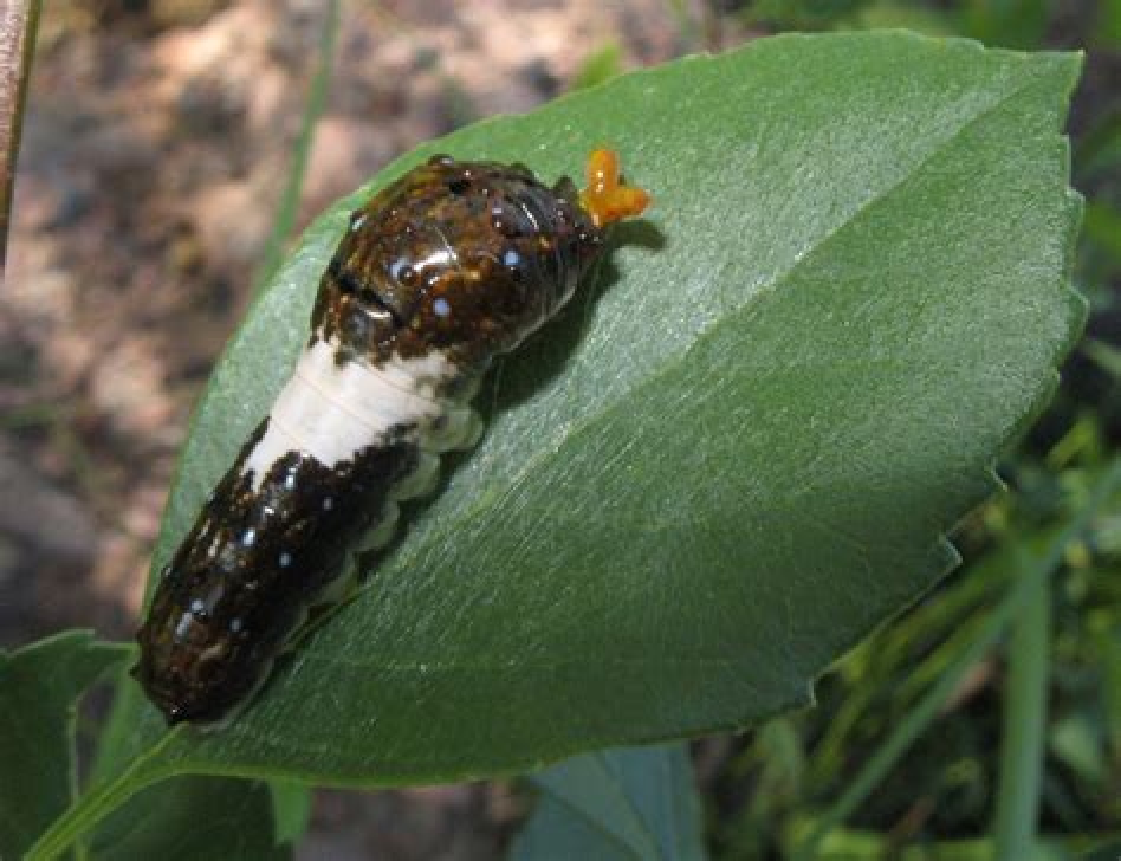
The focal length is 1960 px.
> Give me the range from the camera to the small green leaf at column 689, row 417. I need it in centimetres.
11.3 cm
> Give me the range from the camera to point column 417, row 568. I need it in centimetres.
12.0 cm
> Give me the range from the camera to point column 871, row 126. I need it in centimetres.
11.6 cm
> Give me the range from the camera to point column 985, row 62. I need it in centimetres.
11.4 cm
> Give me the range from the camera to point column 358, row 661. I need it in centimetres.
11.8 cm
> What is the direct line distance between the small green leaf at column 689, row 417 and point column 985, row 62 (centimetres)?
2.7 cm
